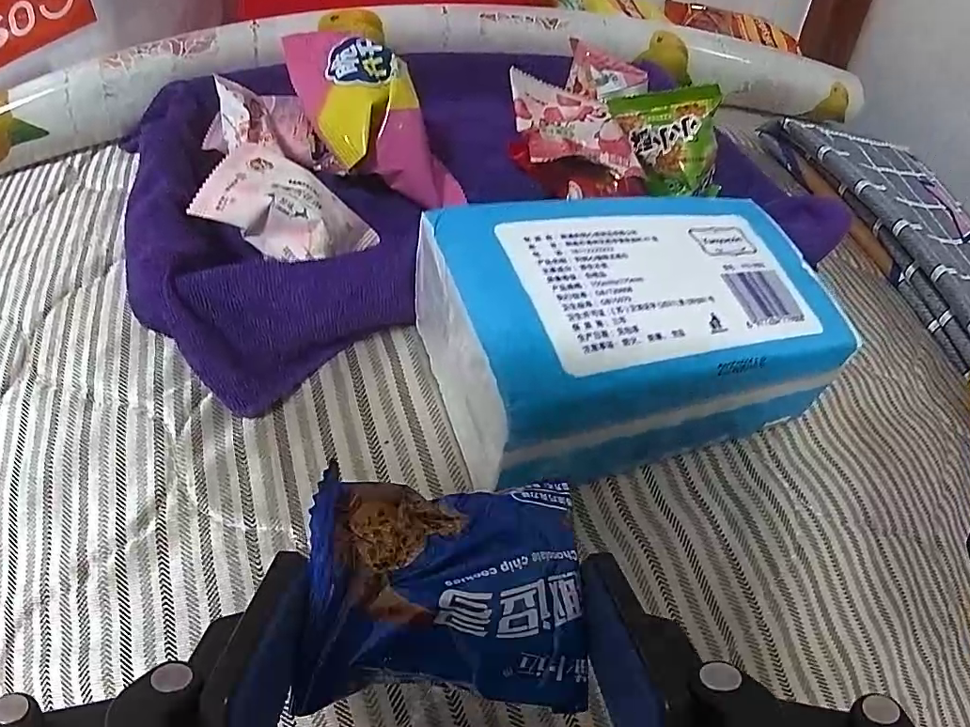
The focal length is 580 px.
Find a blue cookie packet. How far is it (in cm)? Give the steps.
Pixel: (461, 589)
Edge pixels: (308, 590), (581, 590)
Apparent span = 581 - 308 = 273 px
Real span: about 5.3 cm
Depth = focal length * real span / apparent span = 580 * 5.3 / 273 = 11.3 cm
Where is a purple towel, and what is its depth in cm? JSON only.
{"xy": [253, 322], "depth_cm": 19.2}
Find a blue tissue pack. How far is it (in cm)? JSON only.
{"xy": [602, 335], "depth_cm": 16.0}
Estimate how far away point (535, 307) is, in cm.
16.2
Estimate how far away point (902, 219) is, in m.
0.286
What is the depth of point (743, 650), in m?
0.167
